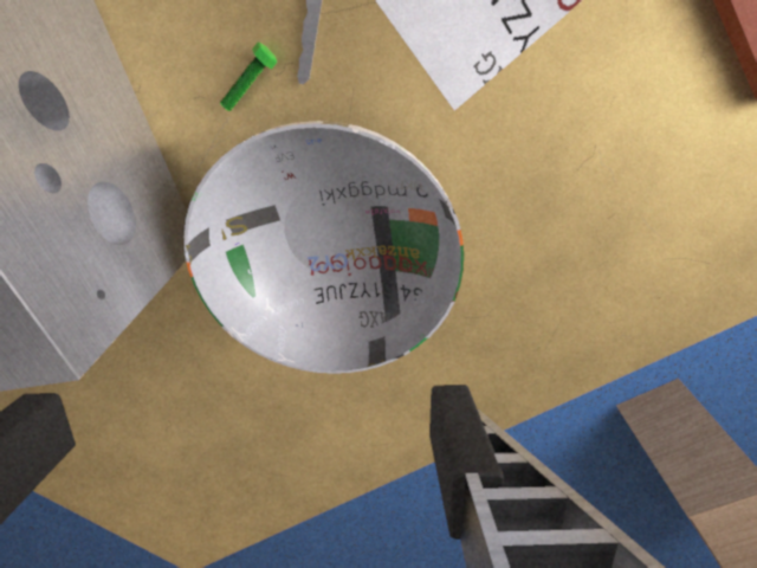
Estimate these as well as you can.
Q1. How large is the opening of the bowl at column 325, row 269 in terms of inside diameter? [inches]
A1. 4.8

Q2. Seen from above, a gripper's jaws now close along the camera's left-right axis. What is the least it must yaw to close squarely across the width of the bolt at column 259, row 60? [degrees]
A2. 45

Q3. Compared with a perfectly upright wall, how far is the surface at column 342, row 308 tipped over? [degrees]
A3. 56

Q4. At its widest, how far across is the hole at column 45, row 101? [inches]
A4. 0.7

